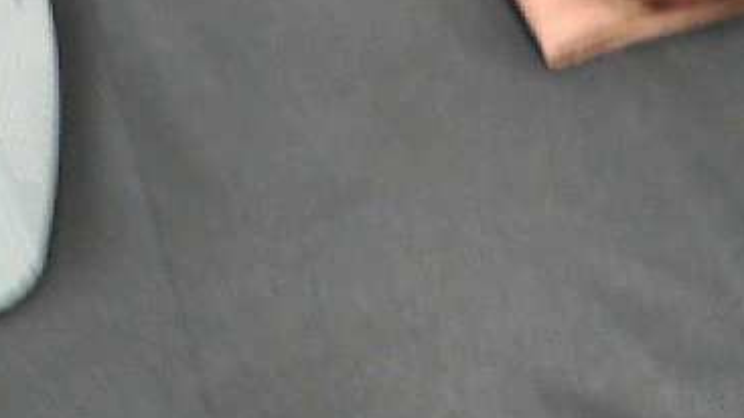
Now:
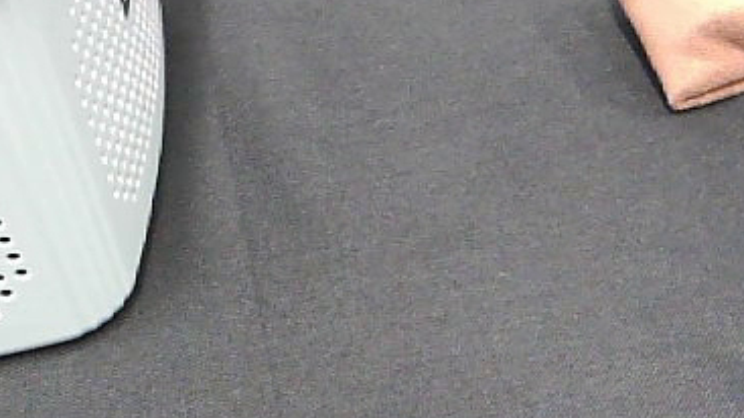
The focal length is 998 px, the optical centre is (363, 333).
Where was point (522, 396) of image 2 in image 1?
[425, 339]
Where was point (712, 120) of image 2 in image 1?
[586, 73]
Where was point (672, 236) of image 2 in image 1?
[555, 182]
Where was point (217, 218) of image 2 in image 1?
[121, 190]
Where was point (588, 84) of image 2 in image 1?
[470, 43]
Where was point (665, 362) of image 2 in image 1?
[555, 298]
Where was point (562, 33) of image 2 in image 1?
out of view
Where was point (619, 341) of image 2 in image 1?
[512, 282]
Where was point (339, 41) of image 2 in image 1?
[228, 12]
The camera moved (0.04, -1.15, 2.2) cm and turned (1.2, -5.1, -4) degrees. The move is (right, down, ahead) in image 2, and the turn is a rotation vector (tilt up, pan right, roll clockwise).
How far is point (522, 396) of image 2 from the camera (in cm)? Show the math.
Same point in image 1: (425, 339)
Lens distortion: small
Without the rotation = (425, 339) rotated by (-1.2, 5.1, 4) degrees = (514, 368)
Shift in y = 368 - 396 = -28 px
Pixels from centre = 368 - 333 = 35 px
Depth = (focal length * move down - pixels from centre * move ahead) / shift = (998 * (-1.15) - 35 * 2.2) / (-28) = (-1147.7 - 77) / (-28) = -1224.7 / (-28) = 43.7 cm
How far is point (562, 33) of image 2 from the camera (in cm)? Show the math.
Same point in image 1: out of view, so can't triangulate
Depth ≈ 59.5 cm
